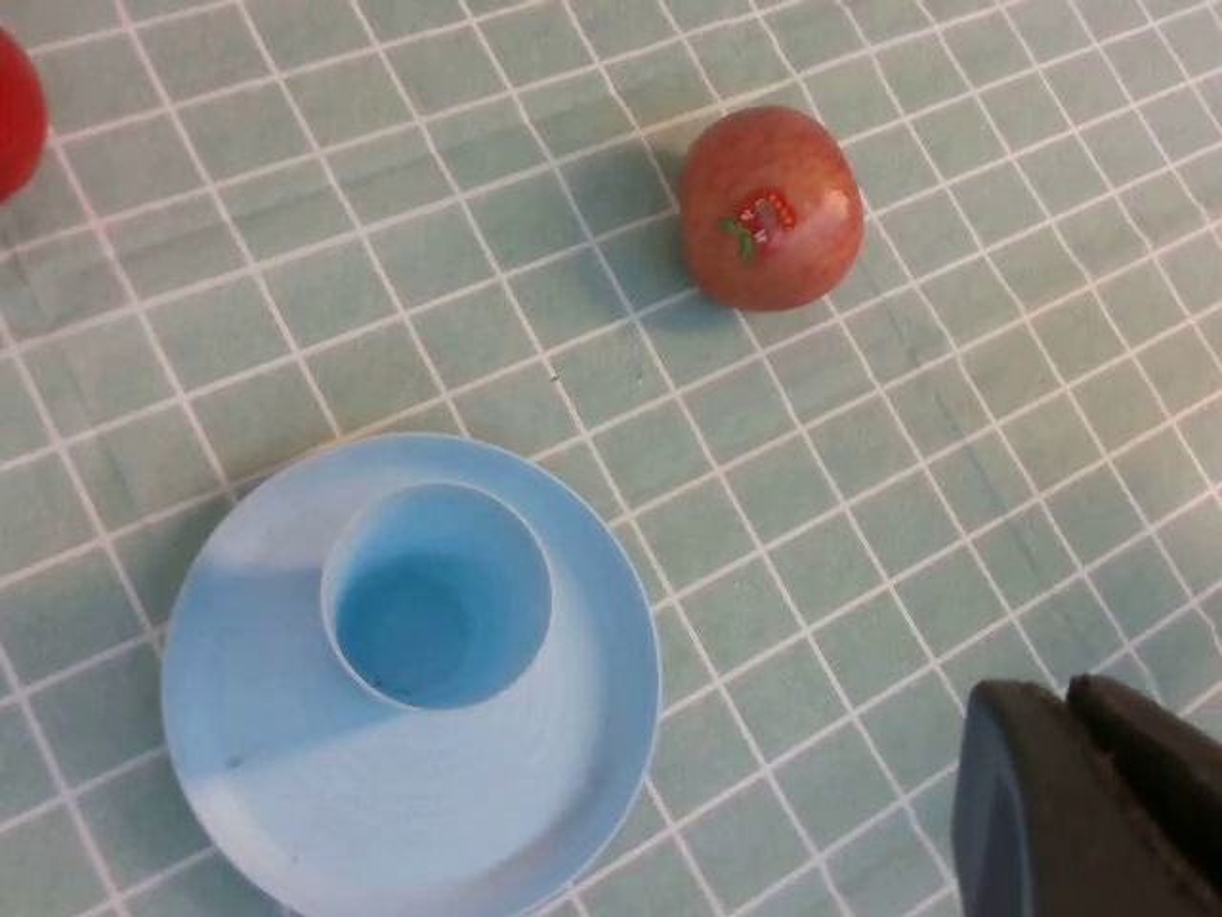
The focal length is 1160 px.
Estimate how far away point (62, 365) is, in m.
0.43
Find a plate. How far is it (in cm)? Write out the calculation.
Position in the image: (573, 767)
Endpoints: (161, 675), (659, 675)
Span in the image = 659 - 161 = 498 px
Physical span ~ 18.2 cm
Depth = focal length * physical span / span in the image = 1160 * 18.2 / 498 = 42.4 cm
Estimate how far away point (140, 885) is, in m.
0.39
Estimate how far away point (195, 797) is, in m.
0.40
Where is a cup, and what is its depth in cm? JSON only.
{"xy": [436, 593], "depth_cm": 43.6}
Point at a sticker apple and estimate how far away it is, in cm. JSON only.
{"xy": [770, 207], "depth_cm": 46.6}
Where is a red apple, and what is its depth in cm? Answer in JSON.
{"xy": [14, 109], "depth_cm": 41.3}
